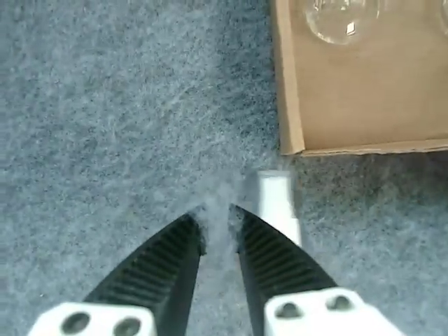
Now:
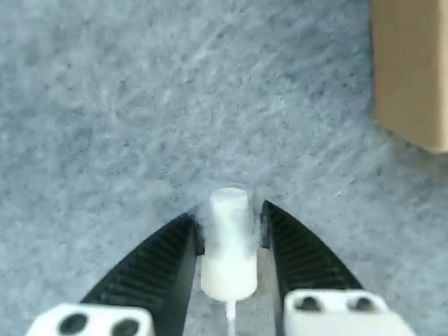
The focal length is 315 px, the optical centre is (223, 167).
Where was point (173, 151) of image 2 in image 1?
[149, 162]
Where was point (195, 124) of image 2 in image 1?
[166, 145]
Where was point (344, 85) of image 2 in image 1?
[262, 129]
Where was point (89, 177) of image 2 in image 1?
[88, 176]
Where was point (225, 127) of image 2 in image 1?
[185, 149]
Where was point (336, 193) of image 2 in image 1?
[258, 203]
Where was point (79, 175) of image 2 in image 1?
[82, 173]
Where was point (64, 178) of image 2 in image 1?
[71, 174]
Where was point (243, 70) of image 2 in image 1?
[199, 114]
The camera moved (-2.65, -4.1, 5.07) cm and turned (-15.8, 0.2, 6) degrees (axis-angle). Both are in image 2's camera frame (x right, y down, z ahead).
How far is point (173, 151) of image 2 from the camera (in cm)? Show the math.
Match in image 1: (149, 162)
Lens distortion: small
Without the rotation = (149, 162) rotated by (15.8, -0.2, -6) degrees = (140, 81)
Disparity in y = 81 - 151 = -70 px
Pixels from centre = 81 - 167 = -86 px
Depth = (focal length * move down - pixels from centre * move ahead) / disparity = (315 * (-4.1) - (-86) * 5.07) / (-70) = (-1291.5 - (-436.02)) / (-70) = -855.48 / (-70) = 12.2 cm
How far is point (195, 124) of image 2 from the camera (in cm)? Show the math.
Match in image 1: (166, 145)
Lens distortion: small
Without the rotation = (166, 145) rotated by (15.8, -0.2, -6) degrees = (155, 60)
Disparity in y = 60 - 124 = -64 px
Pixels from centre = 60 - 167 = -107 px
Depth = (focal length * move down - pixels from centre * move ahead) / disparity = (315 * (-4.1) - (-107) * 5.07) / (-64) = (-1291.5 - (-542.49)) / (-64) = -749.01 / (-64) = 11.7 cm
